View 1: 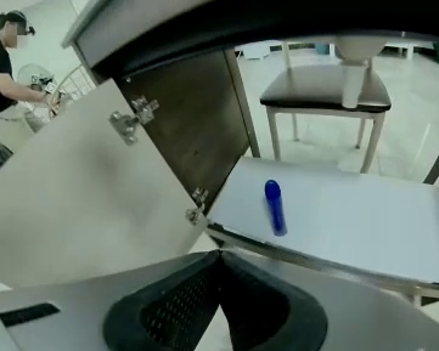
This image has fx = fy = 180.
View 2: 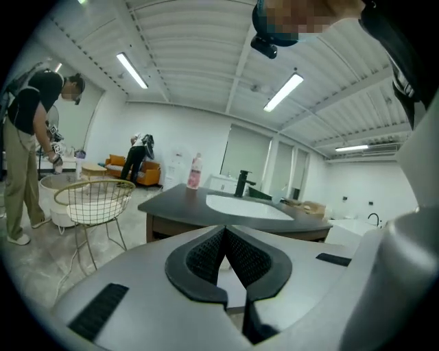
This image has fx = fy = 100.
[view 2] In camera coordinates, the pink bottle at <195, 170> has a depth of 568 mm.
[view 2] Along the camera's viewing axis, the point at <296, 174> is 3533 mm out.
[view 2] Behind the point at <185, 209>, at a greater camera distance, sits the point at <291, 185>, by 3173 mm.
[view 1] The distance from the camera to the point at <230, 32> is 126 mm.
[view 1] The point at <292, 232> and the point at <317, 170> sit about 213 mm from each other.
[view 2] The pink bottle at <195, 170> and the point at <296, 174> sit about 4269 mm from each other.
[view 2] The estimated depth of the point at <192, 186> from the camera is 570 mm.
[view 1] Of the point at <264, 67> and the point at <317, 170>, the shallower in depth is the point at <317, 170>.
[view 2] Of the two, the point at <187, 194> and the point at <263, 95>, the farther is the point at <263, 95>.
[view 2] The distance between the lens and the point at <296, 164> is 3499 mm.
